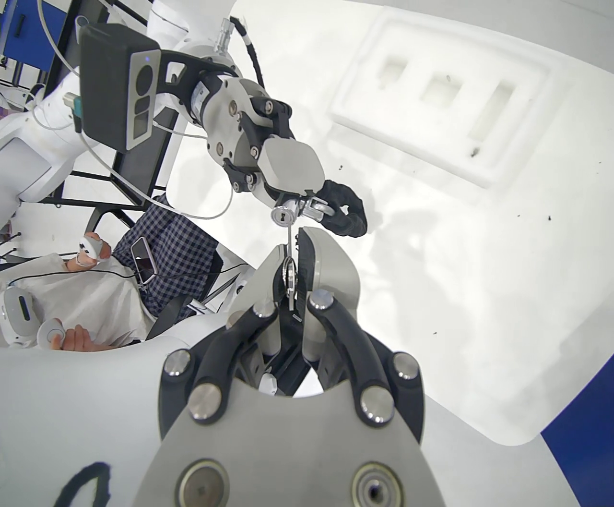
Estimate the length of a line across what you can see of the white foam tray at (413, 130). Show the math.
Physical size ≈ 22.4 cm
Opposite edges: (421, 158), (478, 27)
Size in the image = √((478 − 421)² + (158 − 27)²) = 143 px
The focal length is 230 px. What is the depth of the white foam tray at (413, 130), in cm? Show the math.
Distance = focal length × physical size ÷ size in the image = 230 × 22.4 ÷ 143 = 36.0 cm
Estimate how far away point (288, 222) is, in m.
0.164
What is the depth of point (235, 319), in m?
0.082
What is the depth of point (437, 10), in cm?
42.7
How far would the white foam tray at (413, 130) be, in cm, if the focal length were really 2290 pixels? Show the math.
Distance = focal length × physical size ÷ size in the image = 2290 × 22.4 ÷ 143 = 358.7 cm
